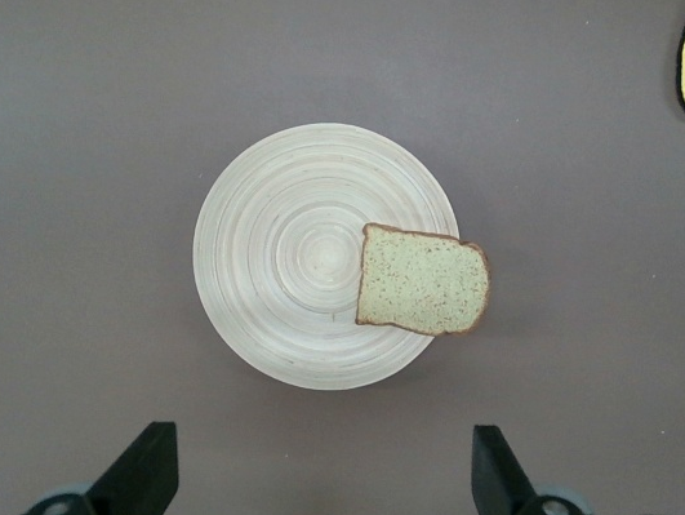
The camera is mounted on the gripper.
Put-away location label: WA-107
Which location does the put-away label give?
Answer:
The put-away label gives location WA-107.
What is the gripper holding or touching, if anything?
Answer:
The gripper isn't holding or touching anything, as its fingers are apart and empty.
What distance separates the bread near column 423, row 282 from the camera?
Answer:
Roughly 54 cm
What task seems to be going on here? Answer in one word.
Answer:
Serving
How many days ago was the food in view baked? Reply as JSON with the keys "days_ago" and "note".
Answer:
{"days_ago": null, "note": "The photo can't show when it was baked."}
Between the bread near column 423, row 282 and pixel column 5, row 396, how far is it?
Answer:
Roughly 54 cm
